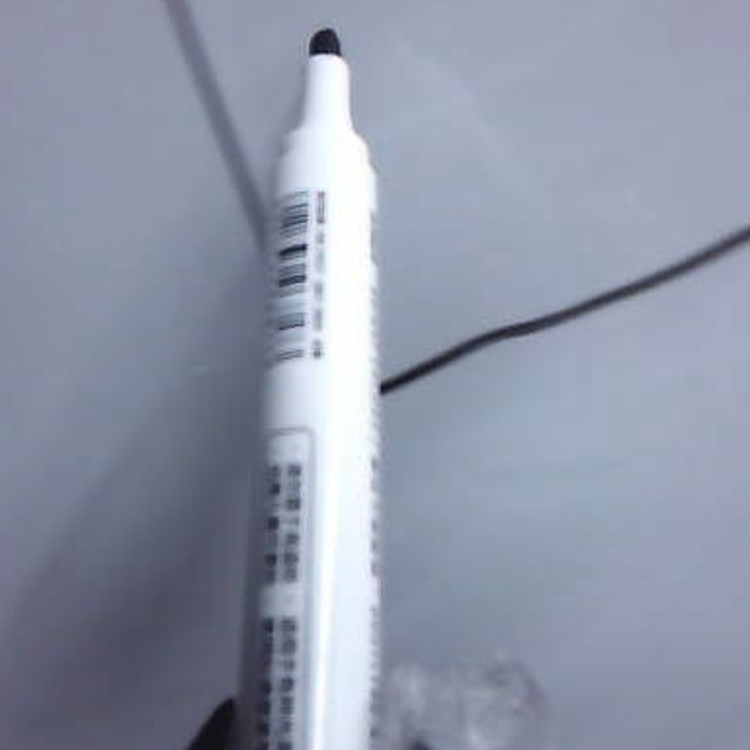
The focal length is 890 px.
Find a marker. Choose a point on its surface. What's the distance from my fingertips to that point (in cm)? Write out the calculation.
Where the fingertips would meet: pixel (316, 720), depth ~ 9.6 cm
Marker: pixel (313, 645), depth ~ 9.1 cm
Forward = object depth - fingertip depth = 9.1 - 9.6 = -0.5 cm
Right of the fingertips ~ 0.0 cm
Down from the fingertips ~ -0.9 cm
Straight-line distance = sqrt(forward**2 + right**2 + down**2) = sqrt((-0.5)**2 + 0.0**2 + (-0.9)**2) = 1.0 cm
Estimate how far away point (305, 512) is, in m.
0.096
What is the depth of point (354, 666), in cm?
9.2
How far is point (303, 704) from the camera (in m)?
0.088
